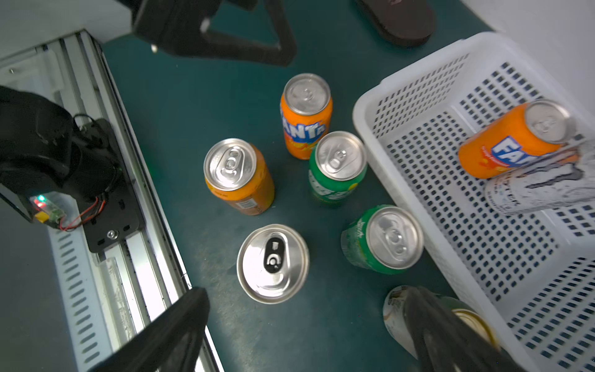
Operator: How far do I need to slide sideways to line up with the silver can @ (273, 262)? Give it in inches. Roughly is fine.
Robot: Left 1 inch.
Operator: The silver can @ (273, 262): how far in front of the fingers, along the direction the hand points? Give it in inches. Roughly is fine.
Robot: ~2 inches.
